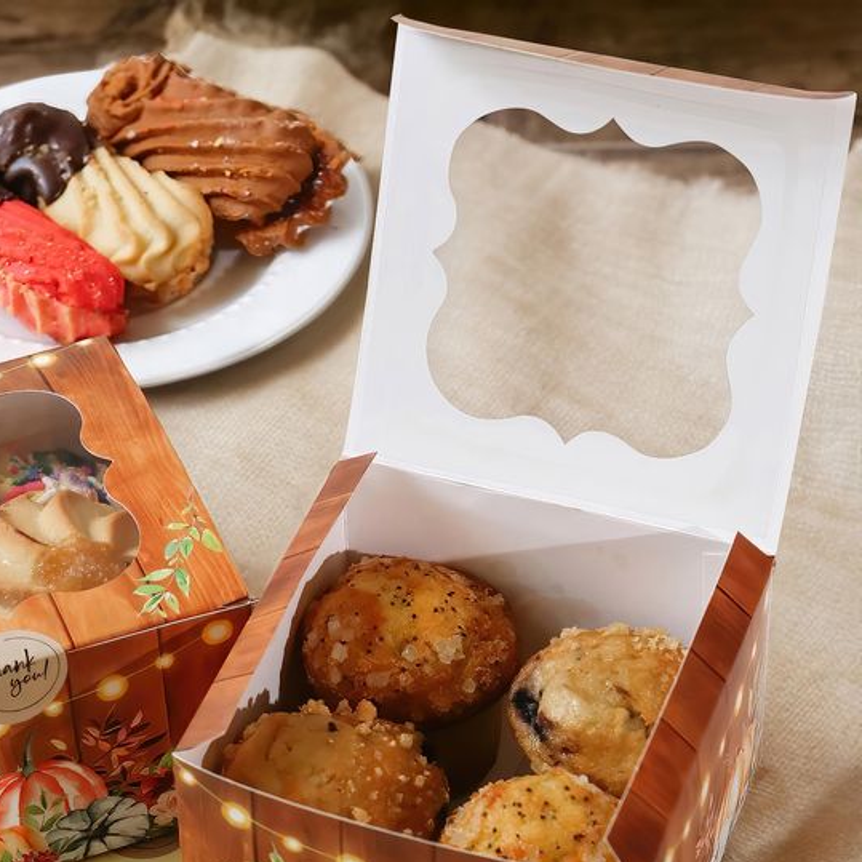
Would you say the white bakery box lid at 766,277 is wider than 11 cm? yes
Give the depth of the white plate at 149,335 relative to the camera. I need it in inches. I'd estimate 38.1 in.
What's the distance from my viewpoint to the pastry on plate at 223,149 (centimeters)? Maybe 99.0 cm.
